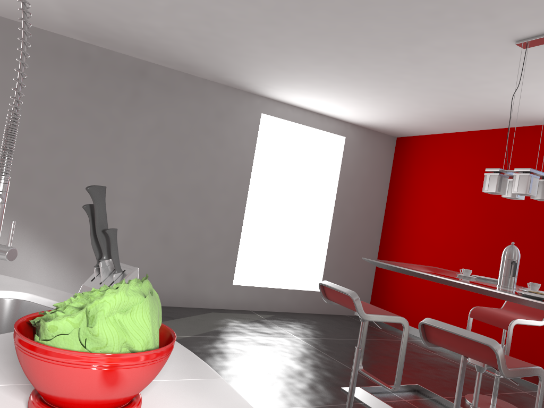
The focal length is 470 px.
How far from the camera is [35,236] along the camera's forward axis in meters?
4.60

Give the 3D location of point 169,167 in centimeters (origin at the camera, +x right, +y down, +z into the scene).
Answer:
(-113, -41, 520)

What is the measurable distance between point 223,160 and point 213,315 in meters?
1.77

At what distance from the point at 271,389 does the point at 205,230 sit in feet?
8.17

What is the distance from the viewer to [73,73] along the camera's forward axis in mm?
4669

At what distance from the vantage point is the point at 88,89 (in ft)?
15.6

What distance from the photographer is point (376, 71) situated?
164 inches

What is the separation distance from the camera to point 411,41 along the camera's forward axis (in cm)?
339

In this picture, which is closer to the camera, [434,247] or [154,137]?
[154,137]

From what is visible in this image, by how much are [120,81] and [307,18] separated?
2419 mm

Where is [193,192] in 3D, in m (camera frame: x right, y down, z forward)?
(-0.89, -0.13, 5.35)

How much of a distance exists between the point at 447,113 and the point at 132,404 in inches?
200

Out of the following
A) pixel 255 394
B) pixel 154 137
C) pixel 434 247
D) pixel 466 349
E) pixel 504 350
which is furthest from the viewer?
pixel 434 247

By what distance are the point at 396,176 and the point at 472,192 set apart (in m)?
1.30

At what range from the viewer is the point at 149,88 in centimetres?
504

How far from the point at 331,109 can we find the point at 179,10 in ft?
8.73

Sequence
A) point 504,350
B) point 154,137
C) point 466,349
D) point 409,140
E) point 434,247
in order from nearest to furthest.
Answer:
point 466,349
point 504,350
point 154,137
point 434,247
point 409,140

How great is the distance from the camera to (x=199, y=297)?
5.46m

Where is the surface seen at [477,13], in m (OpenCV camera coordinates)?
(1.23, -1.14, 2.82)

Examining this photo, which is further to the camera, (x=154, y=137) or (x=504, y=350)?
(x=154, y=137)

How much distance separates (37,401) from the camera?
653 millimetres

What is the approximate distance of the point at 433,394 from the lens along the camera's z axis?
3650 mm

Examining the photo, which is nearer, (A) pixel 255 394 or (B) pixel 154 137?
(A) pixel 255 394
